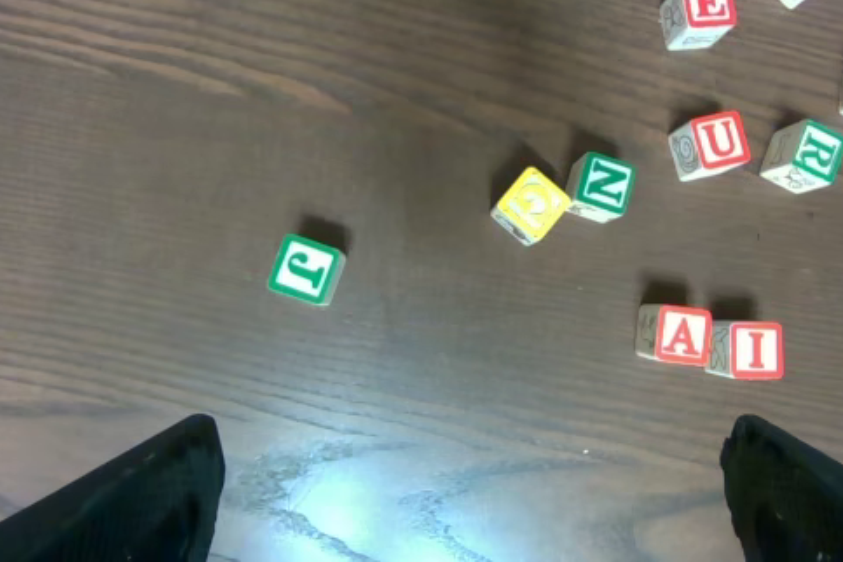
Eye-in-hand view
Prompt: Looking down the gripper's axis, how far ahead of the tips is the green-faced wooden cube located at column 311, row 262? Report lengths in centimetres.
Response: Looks like 18.7 cm.

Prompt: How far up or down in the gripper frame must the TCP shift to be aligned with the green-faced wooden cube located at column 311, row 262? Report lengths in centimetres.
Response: Go 6.2 cm down.

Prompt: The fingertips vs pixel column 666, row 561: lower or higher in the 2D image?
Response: In the 2D image, the fingertips appear higher than pixel column 666, row 561.

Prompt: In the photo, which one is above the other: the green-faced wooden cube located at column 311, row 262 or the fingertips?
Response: The green-faced wooden cube located at column 311, row 262 appears above the fingertips in the photo.

